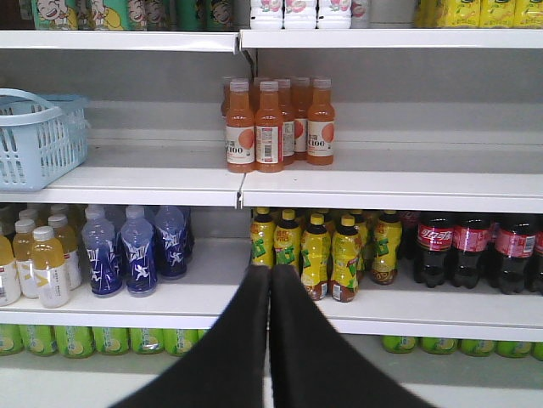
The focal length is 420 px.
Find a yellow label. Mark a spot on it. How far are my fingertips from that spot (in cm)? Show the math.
Where the fingertips would meet: at (269, 296), depth ≈ 12.0 cm
Yellow label: at (496, 12), depth ≈ 78.2 cm
Ahead = object depth − fingertip depth = 78.2 − 12.0 = 66.2 cm
Right of the fingertips ≈ 42.3 cm
Down from the fingertips ≈ -36.4 cm
Straight-line distance = √(ahead² + right² + down²) = √(66.2² + 42.3² + (-36.4)²) = 86.6 cm
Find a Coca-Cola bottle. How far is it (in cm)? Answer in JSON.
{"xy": [434, 237], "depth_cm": 99.7}
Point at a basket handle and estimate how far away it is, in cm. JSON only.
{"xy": [38, 99], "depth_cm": 80.0}
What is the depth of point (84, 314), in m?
0.96
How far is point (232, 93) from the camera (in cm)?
89.9
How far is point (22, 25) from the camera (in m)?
1.02
